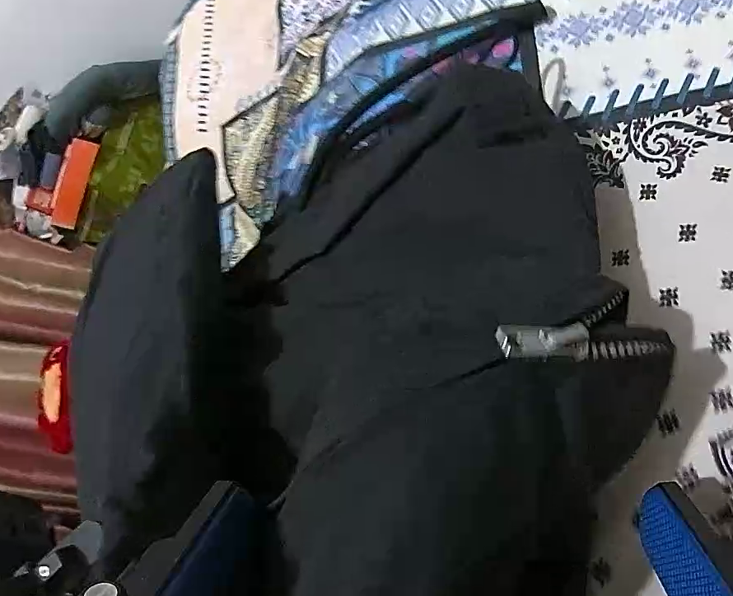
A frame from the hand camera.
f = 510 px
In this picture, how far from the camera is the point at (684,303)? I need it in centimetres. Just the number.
11.6
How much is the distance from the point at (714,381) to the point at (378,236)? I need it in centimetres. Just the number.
11.9
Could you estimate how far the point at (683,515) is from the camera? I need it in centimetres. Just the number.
7.7
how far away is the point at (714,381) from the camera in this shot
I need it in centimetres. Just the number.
10.3
